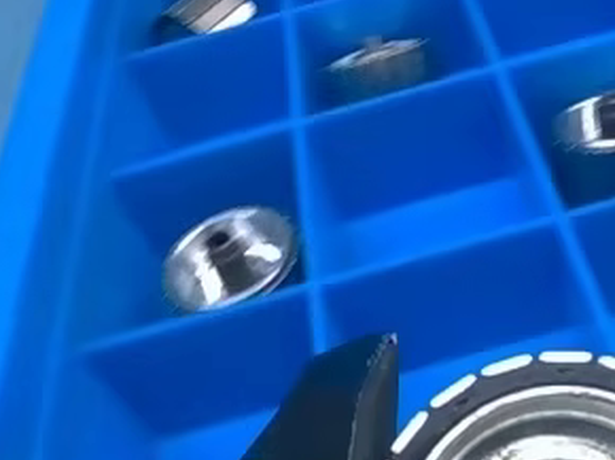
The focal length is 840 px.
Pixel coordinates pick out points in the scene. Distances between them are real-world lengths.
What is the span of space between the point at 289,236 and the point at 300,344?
3.0 cm

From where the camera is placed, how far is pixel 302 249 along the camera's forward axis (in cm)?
19.8

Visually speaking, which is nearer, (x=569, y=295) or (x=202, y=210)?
(x=569, y=295)

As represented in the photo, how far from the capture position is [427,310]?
0.174 m

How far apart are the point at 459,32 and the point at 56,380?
14.6 centimetres

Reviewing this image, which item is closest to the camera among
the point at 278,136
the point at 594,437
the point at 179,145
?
the point at 594,437

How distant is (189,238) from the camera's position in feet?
0.676

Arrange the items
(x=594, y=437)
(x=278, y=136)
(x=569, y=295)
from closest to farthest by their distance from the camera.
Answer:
(x=594, y=437)
(x=569, y=295)
(x=278, y=136)

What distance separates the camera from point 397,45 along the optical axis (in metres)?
0.244

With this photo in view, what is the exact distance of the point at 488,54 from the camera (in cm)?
21.4

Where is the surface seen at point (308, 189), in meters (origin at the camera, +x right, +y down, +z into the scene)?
(0.001, -0.009, 0.195)

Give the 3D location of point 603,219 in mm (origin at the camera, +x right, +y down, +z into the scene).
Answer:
(60, -2, 162)

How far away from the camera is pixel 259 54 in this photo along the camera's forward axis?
10.23 inches

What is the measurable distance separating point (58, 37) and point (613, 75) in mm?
152

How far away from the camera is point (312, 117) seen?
0.699ft

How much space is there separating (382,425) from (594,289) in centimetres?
7.0

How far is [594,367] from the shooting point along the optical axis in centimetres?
7.7

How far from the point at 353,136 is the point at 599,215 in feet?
0.240

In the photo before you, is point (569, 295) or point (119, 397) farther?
point (119, 397)

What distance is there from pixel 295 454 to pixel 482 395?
0.019 m

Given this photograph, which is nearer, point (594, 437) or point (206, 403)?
point (594, 437)

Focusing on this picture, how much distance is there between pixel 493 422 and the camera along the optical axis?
79mm

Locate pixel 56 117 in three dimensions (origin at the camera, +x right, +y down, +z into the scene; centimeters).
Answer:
(-6.0, -2.7, 21.6)
